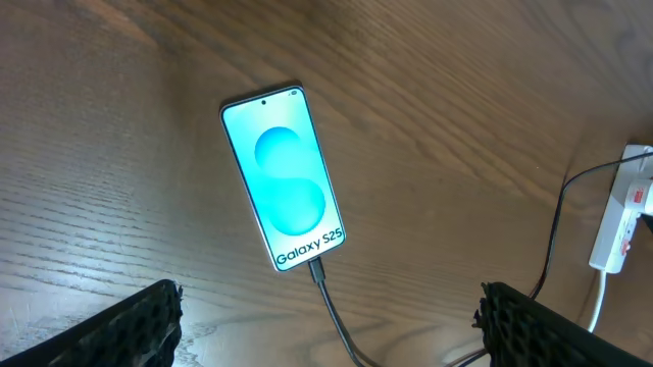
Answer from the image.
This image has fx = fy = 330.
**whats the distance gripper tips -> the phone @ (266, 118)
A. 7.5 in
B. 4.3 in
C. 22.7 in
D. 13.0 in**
A

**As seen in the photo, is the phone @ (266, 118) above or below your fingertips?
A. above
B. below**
A

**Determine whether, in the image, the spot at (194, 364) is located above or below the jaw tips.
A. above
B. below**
B

